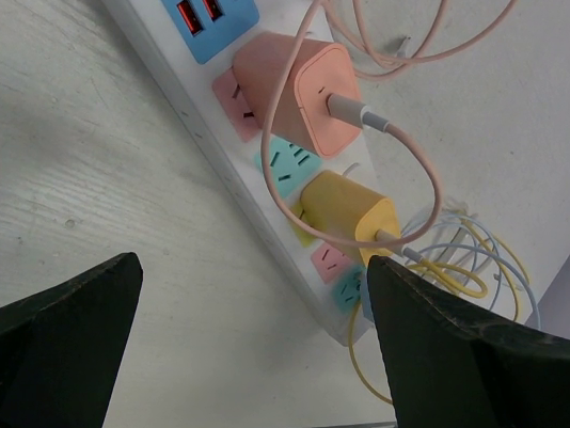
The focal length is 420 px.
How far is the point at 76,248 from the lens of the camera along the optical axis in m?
0.196

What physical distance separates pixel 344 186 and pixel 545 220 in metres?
0.490

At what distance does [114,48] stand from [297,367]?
0.937 feet

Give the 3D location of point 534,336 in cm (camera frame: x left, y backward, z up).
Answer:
(-4.6, -7.9, -2.3)

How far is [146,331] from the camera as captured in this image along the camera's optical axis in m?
0.243

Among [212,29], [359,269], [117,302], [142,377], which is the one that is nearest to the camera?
[117,302]

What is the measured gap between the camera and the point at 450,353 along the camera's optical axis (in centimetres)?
8.4

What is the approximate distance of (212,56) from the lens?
17.0 centimetres

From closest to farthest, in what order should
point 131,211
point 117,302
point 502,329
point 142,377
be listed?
point 502,329 < point 117,302 < point 131,211 < point 142,377

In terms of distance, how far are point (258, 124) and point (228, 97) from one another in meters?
0.019

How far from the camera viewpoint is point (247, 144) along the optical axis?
0.197 meters

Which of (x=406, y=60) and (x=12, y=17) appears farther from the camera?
(x=406, y=60)

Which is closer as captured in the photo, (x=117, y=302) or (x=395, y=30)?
(x=117, y=302)

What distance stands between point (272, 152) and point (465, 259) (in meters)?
0.345

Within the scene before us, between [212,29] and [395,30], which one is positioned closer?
[212,29]

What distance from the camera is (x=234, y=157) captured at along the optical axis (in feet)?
0.649

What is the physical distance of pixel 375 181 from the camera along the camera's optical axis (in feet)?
0.881

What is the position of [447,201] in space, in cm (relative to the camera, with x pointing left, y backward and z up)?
(-15.0, -39.3, 1.2)

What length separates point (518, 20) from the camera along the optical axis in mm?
342

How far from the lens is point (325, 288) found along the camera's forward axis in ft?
0.917

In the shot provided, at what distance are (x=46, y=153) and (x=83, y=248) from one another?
50 mm

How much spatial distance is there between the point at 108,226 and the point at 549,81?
42.8cm

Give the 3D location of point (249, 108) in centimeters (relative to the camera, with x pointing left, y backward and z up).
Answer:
(1.6, -18.9, 4.8)
